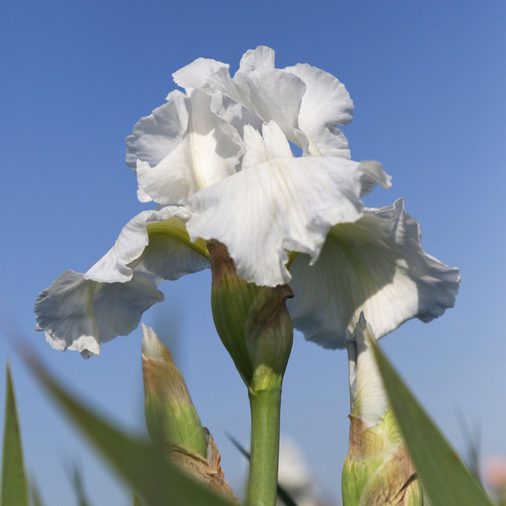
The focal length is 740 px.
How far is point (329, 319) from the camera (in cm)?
27.9
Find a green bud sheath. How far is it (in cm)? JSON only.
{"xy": [168, 398], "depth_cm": 22.2}
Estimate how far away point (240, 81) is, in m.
0.24
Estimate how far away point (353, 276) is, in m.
0.27
